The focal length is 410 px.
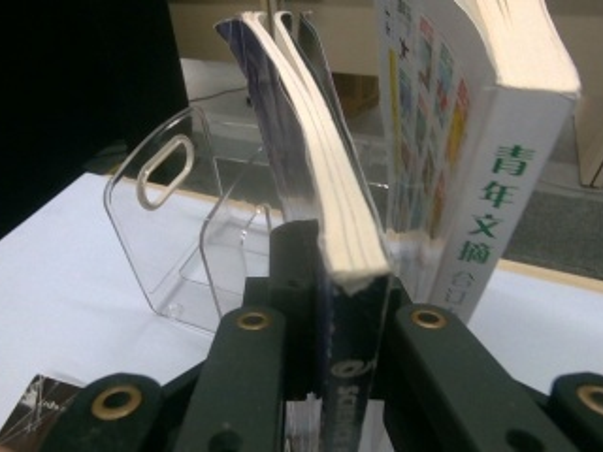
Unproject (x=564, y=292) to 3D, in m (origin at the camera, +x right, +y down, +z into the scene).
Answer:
(0.233, 0.059, 0.373)

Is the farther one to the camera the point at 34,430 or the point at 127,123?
the point at 127,123

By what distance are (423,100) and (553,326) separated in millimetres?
253

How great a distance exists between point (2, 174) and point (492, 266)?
149.6cm

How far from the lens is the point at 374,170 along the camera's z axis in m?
0.35

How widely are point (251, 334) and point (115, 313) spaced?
35.8cm

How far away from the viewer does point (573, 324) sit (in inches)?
13.78

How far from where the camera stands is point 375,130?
183.6cm

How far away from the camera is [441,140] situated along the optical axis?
0.546 feet

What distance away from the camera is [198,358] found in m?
0.34

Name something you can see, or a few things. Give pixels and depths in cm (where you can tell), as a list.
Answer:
- clear rack [164, 226]
- thin book [325, 189]
- white-spined volume [485, 206]: 11.9 cm

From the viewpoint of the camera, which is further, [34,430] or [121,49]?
[121,49]

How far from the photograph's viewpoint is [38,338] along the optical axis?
0.36 metres

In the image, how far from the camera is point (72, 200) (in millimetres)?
511

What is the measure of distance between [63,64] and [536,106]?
62.13 inches

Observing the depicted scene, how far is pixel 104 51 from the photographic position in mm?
1329

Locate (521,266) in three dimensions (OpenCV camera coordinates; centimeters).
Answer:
(20.9, 3.9, 40.1)

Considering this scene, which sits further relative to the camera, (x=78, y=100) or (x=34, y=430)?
(x=78, y=100)
